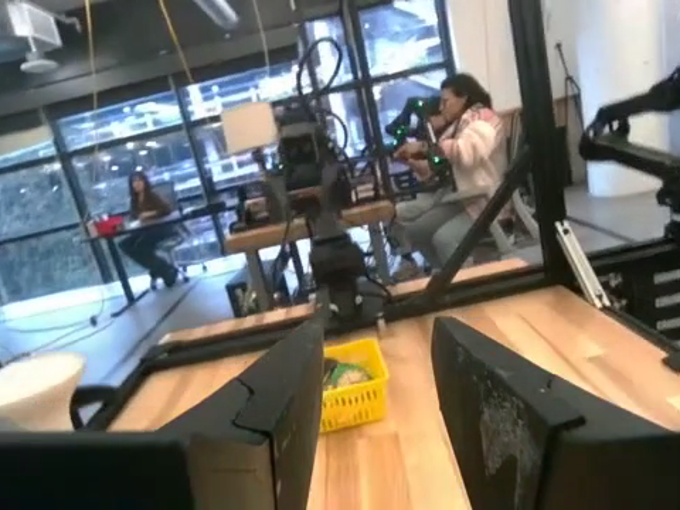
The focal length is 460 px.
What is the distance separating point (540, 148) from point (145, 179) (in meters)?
4.312

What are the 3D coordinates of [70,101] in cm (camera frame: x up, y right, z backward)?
(144.0, -252.8, -427.7)

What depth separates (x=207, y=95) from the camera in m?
4.296

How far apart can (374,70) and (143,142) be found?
7.412 ft

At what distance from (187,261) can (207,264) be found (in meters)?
0.191

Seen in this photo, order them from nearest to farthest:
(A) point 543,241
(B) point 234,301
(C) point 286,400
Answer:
(C) point 286,400
(A) point 543,241
(B) point 234,301

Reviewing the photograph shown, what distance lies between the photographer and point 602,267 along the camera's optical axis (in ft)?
2.491

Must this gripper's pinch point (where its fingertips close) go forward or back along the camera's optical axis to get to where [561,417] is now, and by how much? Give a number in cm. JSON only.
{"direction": "back", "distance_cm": 4.9}

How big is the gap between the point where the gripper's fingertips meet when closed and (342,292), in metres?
0.674

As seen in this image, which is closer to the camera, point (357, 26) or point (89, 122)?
point (357, 26)

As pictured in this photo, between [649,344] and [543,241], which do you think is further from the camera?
[543,241]

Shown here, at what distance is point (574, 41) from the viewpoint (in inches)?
146.90

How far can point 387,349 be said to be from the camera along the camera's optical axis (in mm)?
692

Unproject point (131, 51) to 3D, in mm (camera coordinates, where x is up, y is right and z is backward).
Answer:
(1877, -1930, -4224)

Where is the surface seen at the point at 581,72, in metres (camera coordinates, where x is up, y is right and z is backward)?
(1.499, 1.989, -3.761)

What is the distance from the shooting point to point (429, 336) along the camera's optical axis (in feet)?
2.299

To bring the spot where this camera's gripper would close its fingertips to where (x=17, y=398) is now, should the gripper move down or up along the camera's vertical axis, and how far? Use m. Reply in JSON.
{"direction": "down", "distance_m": 0.109}

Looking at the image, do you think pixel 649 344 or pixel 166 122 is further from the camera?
pixel 166 122

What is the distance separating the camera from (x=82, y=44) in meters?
4.217

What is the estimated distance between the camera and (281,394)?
0.222 ft

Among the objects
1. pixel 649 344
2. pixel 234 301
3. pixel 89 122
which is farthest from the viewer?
pixel 89 122

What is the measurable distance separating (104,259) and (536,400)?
498.6cm

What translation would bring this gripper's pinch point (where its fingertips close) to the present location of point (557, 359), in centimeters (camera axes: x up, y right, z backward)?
(-10.8, 25.7, -45.1)

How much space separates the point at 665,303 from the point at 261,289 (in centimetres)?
187.1

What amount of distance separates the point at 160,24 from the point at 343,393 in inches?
182.44

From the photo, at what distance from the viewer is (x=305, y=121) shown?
62.7 cm

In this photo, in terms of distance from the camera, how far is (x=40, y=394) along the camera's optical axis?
41.7cm
